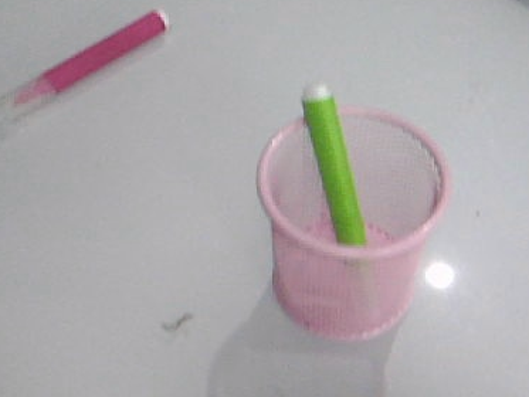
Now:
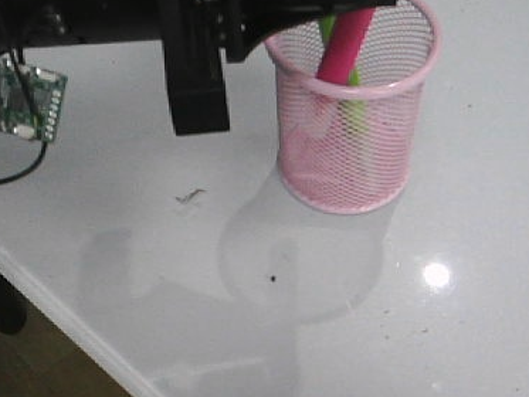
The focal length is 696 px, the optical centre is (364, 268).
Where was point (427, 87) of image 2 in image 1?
hidden
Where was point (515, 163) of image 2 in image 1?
[524, 279]
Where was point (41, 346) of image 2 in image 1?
hidden
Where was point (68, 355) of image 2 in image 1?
hidden
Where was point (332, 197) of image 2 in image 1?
[330, 324]
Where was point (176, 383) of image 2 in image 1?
out of view
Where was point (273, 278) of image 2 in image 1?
out of view
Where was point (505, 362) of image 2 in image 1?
out of view
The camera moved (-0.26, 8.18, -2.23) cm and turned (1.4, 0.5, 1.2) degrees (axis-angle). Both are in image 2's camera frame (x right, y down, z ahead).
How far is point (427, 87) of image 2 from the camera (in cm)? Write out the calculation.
In image 1: hidden, so can't triangulate
Depth ≈ 47.6 cm
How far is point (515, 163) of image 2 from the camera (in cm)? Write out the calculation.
In image 1: (524, 279)
Lens distortion: small
Without the rotation = (524, 279) rotated by (-1.4, -0.5, -1.2) degrees = (518, 293)
Disparity in y = 293 - 163 = 130 px
Pixels from centre = 293 - 268 = 25 px
Depth = (focal length × move down - pixels from centre × move ahead) / disparity = (696 × 8.18 - 25 × (-2.23)) / 130 = (5693.28 - (-55.75)) / 130 = 5749.03 / 130 = 44.2 cm
